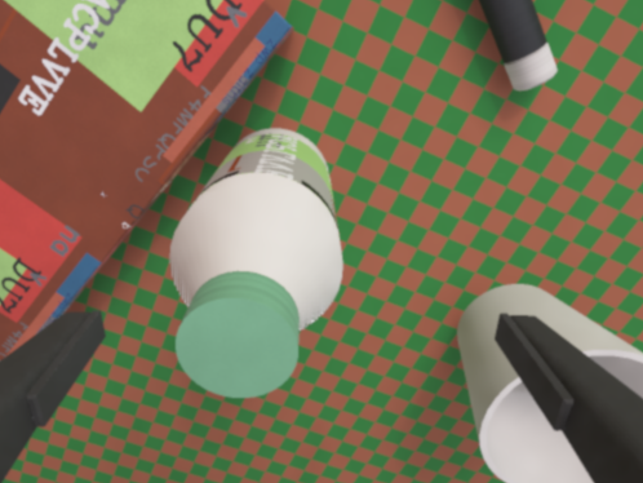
The camera sees the box @ x=51, y=115 at a depth of 7 in.
When the bottle @ x=255, y=264 and the cup @ x=518, y=416 are compared by camera distance, the farther is the cup.
The camera depth at the surface at x=527, y=180 is 9 in.
The camera is separated from the surface at x=238, y=242 by 5 in.
When the surface at x=214, y=145 and the surface at x=168, y=354 are compared by distance to the camera, the closer is the surface at x=214, y=145.
